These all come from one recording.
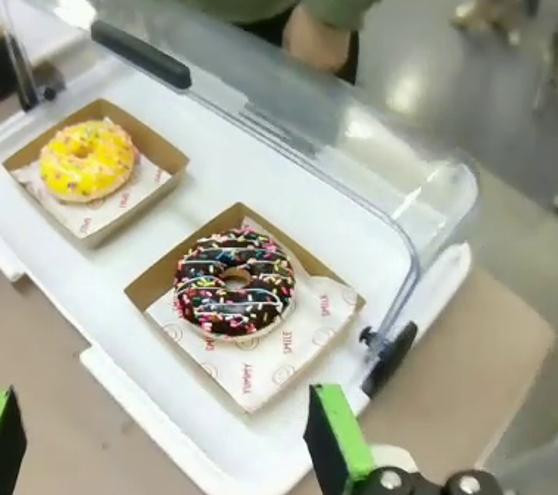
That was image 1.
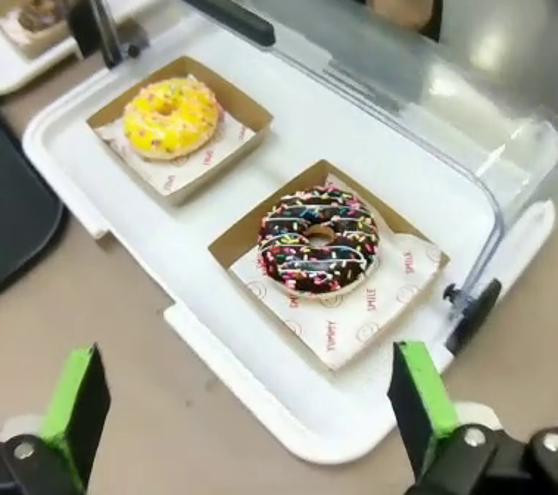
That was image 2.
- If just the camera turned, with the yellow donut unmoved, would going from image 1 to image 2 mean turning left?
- Yes.
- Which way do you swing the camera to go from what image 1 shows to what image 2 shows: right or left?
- Left.
